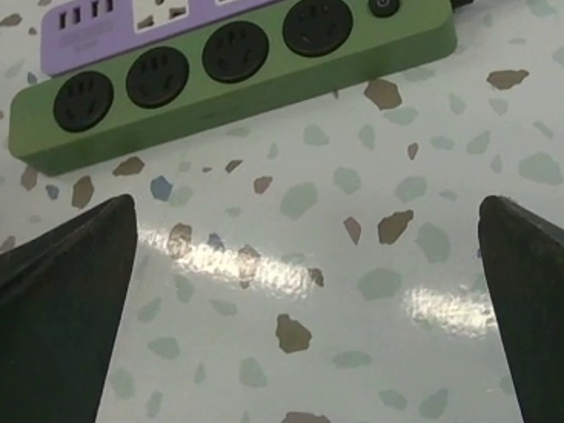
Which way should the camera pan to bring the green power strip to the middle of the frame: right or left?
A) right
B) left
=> A
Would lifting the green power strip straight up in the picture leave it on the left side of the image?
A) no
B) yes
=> A
